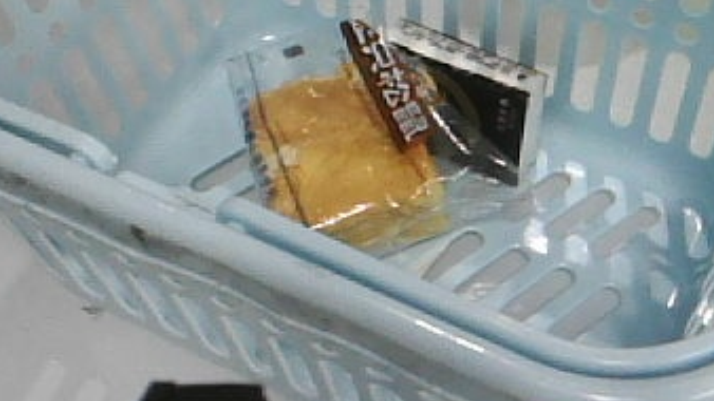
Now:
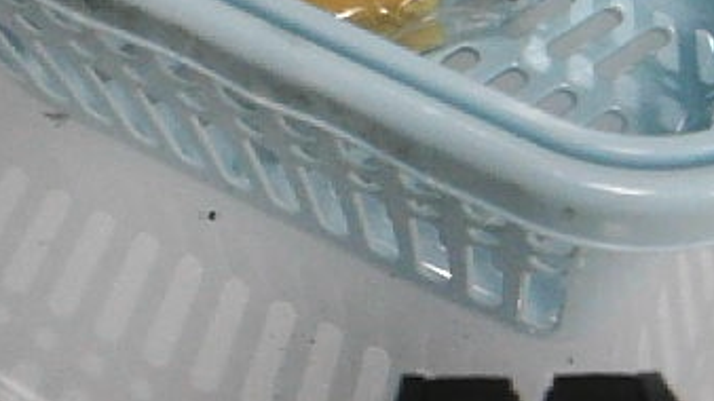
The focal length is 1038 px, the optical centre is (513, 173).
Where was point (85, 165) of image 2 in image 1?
[118, 355]
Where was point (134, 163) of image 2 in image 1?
[163, 352]
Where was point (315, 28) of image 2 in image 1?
[340, 262]
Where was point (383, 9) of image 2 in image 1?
[394, 203]
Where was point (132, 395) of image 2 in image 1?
out of view
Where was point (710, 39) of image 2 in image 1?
[696, 217]
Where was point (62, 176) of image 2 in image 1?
[97, 366]
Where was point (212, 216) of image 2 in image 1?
hidden
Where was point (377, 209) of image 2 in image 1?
[390, 397]
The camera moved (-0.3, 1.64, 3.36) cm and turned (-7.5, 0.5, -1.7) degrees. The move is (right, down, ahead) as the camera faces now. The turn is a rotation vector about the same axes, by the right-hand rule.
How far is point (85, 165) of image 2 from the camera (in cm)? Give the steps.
Match in image 1: (118, 355)
Lens distortion: small
With the camera's turn undone = (118, 355) rotated by (7.5, -0.5, 1.7) degrees = (110, 206)
Disparity in y = 206 - 165 = 41 px
Pixels from centre = 206 - 173 = 33 px
Depth = (focal length * move down - pixels from centre * move ahead) / disparity = (1038 * 1.64 - 33 * 3.36) / 41 = (1702.32 - 110.88) / 41 = 1591.44 / 41 = 38.8 cm
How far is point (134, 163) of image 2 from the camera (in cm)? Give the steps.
Match in image 1: (163, 352)
Lens distortion: small
With the camera's turn undone = (163, 352) rotated by (7.5, -0.5, 1.7) degrees = (154, 204)
Disparity in y = 204 - 163 = 41 px
Pixels from centre = 204 - 173 = 31 px
Depth = (focal length * move down - pixels from centre * move ahead) / disparity = (1038 * 1.64 - 31 * 3.36) / 41 = (1702.32 - 104.16) / 41 = 1598.16 / 41 = 39.0 cm
